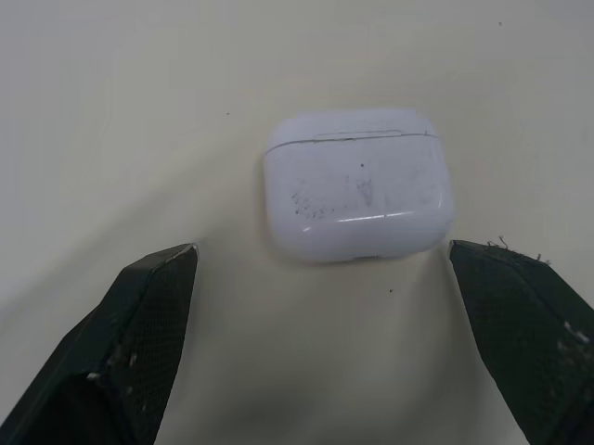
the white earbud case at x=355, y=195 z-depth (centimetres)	8.8
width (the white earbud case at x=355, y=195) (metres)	0.047
